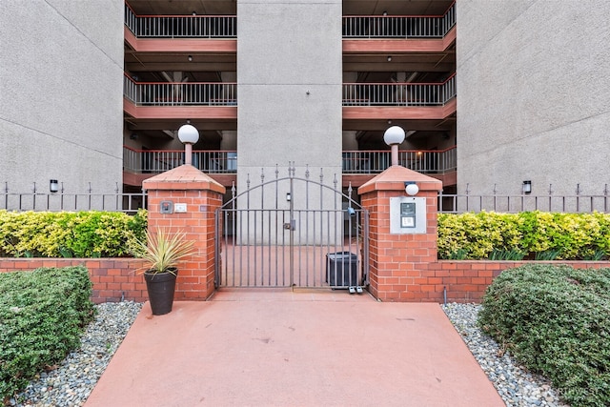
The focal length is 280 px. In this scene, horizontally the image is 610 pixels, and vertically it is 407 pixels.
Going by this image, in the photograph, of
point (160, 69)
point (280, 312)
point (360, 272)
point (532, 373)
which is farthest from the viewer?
point (160, 69)

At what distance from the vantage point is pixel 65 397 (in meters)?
2.18

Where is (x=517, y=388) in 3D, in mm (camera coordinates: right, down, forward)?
(1769, 1543, 2297)

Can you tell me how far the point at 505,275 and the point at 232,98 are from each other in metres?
13.3

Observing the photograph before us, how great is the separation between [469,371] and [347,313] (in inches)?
53.9

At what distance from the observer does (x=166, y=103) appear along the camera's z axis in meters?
12.2

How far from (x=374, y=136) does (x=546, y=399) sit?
48.3 feet

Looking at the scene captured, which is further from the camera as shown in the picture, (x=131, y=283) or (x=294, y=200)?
(x=294, y=200)

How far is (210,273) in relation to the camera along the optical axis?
394cm

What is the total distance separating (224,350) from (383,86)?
48.5ft

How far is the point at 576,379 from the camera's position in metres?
2.02

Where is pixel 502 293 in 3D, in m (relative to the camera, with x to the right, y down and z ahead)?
(2.07, 0.94, 2.88)

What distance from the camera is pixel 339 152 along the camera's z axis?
9.91m

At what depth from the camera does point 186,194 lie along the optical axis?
3.81 meters

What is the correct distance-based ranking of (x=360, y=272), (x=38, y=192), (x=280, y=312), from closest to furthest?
(x=280, y=312), (x=360, y=272), (x=38, y=192)

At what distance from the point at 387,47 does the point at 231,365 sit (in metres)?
12.2

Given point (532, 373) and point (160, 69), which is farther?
point (160, 69)

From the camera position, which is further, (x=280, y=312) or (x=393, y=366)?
(x=280, y=312)

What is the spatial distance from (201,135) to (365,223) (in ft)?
43.9

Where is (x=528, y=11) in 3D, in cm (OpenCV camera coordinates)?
(578, -495, 711)

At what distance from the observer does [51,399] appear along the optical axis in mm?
2154

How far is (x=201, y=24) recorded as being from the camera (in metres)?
13.2

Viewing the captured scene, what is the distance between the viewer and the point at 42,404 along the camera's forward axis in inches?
82.4
